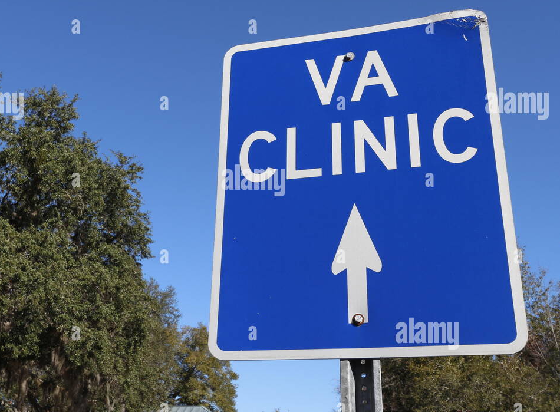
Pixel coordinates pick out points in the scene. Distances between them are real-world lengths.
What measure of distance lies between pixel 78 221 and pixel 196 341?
3626 cm

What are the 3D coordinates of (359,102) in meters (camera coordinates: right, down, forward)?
(0.24, -0.32, 1.75)

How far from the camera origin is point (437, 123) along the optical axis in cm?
166

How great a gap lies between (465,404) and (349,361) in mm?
25275

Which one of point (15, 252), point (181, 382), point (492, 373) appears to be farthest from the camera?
point (181, 382)

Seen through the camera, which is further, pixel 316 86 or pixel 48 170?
pixel 48 170

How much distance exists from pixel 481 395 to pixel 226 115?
981 inches

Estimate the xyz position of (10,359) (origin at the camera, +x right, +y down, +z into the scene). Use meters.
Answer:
(-8.72, 4.98, 17.87)

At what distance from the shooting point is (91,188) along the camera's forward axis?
19.8 m

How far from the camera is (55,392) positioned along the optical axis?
841 inches

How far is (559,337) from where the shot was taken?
29975 millimetres

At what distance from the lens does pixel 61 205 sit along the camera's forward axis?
19211 millimetres

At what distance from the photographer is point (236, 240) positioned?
169 cm

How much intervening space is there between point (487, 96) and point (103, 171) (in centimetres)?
2132

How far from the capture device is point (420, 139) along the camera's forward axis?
165cm

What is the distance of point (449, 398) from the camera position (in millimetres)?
24655

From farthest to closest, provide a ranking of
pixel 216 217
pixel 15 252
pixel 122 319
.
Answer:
pixel 122 319
pixel 15 252
pixel 216 217

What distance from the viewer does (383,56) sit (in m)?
1.82

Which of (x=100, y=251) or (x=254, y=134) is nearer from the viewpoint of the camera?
(x=254, y=134)

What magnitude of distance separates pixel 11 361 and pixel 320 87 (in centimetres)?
1937

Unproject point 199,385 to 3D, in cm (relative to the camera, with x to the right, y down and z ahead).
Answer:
(-732, 1628, 5100)

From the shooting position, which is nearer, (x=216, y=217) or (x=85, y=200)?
(x=216, y=217)

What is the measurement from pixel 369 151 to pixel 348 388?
2.22ft
